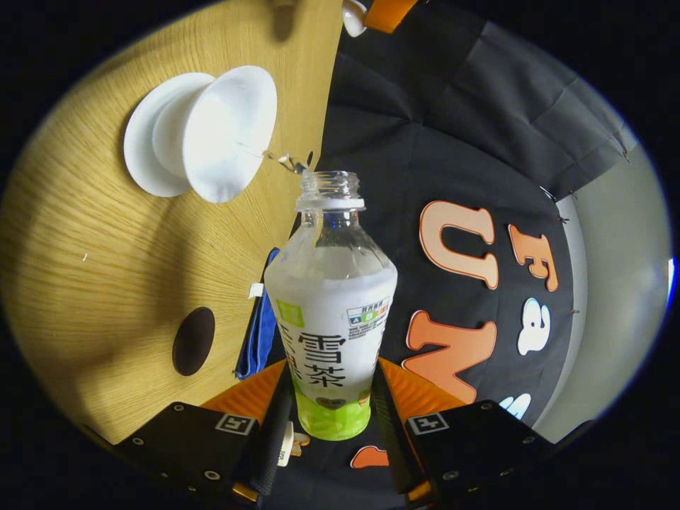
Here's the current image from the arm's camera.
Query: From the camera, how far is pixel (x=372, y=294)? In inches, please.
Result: 2.9 in.
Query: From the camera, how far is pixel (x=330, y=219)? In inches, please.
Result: 3.2 in.
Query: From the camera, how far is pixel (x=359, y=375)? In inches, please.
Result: 3.6 in.
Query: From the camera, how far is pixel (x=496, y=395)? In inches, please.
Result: 17.4 in.
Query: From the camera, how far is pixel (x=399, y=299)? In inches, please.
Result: 20.5 in.
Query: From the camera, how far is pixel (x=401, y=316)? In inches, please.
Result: 19.9 in.
